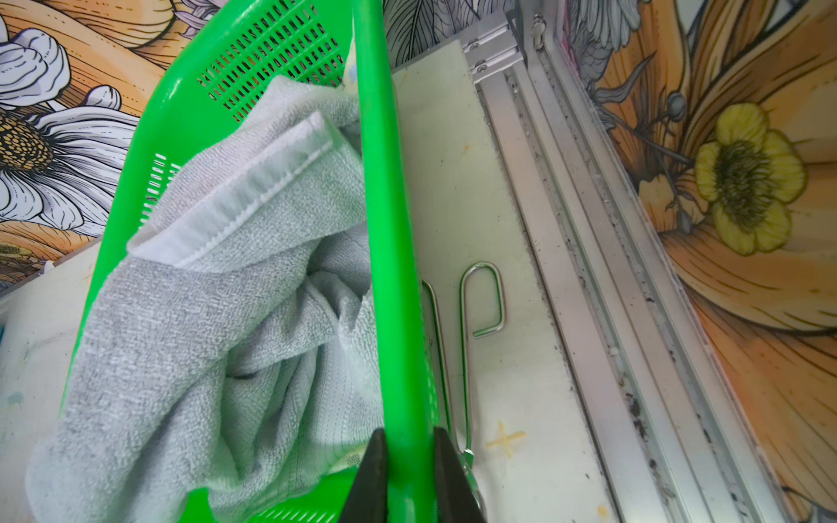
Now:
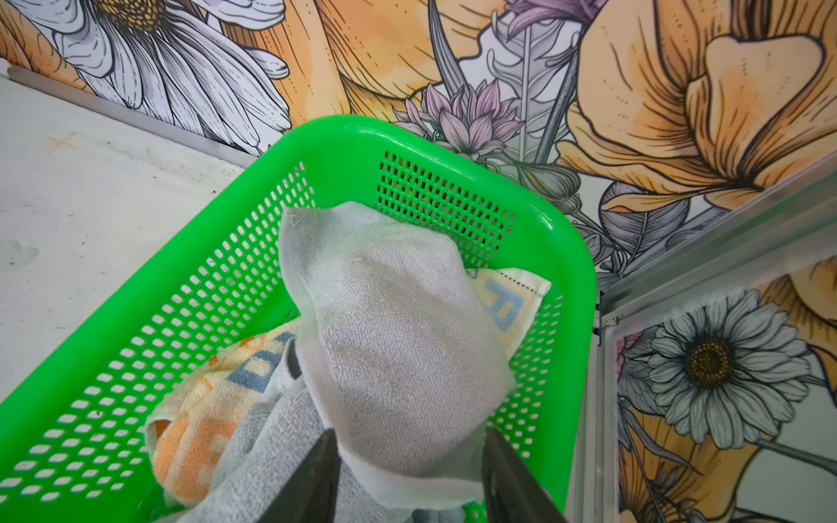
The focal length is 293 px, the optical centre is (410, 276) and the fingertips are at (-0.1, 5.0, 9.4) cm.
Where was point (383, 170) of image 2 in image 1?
[215, 97]
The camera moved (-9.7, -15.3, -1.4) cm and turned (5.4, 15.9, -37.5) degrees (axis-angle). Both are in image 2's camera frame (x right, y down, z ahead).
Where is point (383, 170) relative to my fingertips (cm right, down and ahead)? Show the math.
Same point in image 1: (215, 97)
Lens distortion: small
With the camera's turn undone = (215, 97) rotated by (-5.4, -15.9, 37.5) degrees = (272, -9)
Shift in y = -9 - 170 = -179 px
Pixels from centre = -9 - 276 = -285 px
Depth = (focal length * move down - pixels from centre * move ahead) / shift = (293 * (-15.3) - (-285) * (-1.4)) / (-179) = (-4482.9 - 399) / (-179) = -4881.9 / (-179) = 27.3 cm
Right of the camera ≈ -2.6 cm
Down from the camera ≈ -9.3 cm
From the fingertips = (right, down, depth) - fingertips = (-2.6, -9.3, 27.3) - (-0.1, 5.0, 9.4) = (-2.5, -14.3, 17.9) cm
Would closing now pinch that exact spot? no
